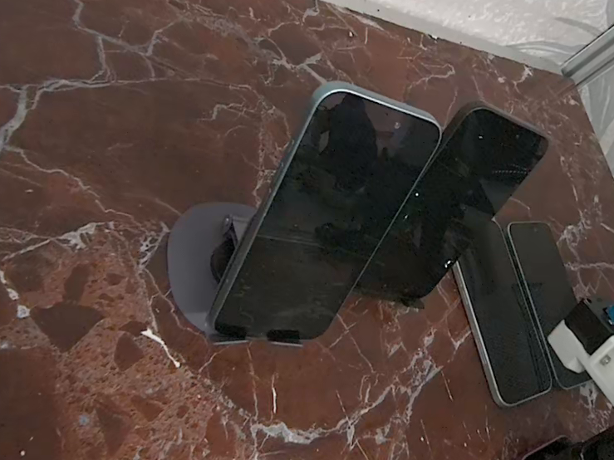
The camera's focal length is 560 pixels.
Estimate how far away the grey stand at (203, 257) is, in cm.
33.7
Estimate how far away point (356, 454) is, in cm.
35.1
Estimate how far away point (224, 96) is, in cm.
40.8
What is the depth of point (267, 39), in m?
0.458
